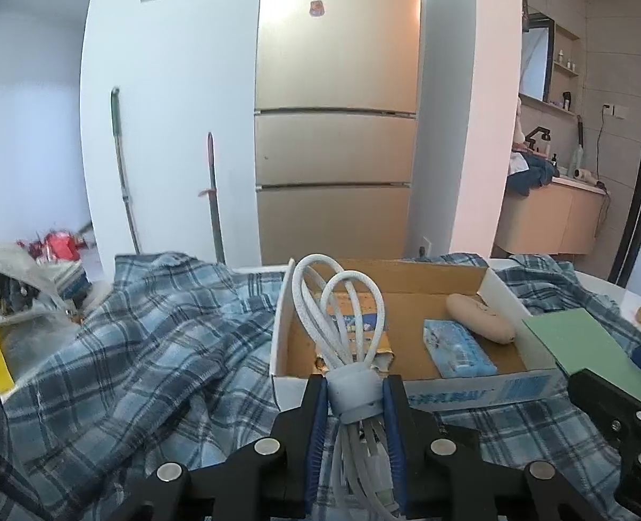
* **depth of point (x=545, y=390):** 21 cm.
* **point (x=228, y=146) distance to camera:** 141 cm.
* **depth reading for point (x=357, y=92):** 93 cm.
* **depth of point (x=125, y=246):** 151 cm.
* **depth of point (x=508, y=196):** 129 cm.
